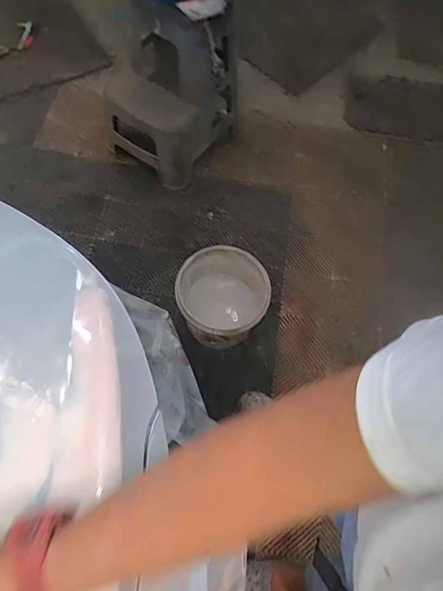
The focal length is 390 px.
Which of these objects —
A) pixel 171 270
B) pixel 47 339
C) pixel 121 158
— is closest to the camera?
pixel 47 339

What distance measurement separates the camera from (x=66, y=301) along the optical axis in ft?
2.162

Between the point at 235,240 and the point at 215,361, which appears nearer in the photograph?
the point at 215,361

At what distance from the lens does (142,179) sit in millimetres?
1771

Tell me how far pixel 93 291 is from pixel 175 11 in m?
1.048

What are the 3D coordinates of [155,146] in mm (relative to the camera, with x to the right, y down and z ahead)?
(-264, -594, 1553)

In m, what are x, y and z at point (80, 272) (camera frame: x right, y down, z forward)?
(-0.254, -0.042, 0.701)

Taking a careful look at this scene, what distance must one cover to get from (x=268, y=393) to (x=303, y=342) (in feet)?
0.795

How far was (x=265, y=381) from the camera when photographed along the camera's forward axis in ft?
4.732

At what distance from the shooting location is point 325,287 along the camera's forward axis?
163.4 cm

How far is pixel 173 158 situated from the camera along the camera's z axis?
1.597m

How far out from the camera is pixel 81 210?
1.659 metres

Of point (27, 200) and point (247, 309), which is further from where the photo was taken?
point (27, 200)

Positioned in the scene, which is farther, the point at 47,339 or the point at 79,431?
the point at 47,339

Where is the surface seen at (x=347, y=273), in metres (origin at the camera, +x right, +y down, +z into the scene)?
(0.599, -0.105, 1.850)

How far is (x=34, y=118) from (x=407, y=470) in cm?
214.4

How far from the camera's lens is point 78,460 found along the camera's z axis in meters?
0.516

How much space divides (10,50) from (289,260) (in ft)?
5.519

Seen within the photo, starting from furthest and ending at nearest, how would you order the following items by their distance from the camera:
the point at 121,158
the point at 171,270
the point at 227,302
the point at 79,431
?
the point at 121,158 → the point at 171,270 → the point at 227,302 → the point at 79,431

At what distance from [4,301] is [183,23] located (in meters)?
1.102

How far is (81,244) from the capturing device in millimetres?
1618

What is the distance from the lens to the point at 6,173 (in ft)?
5.531

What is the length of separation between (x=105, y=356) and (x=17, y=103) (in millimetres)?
1741
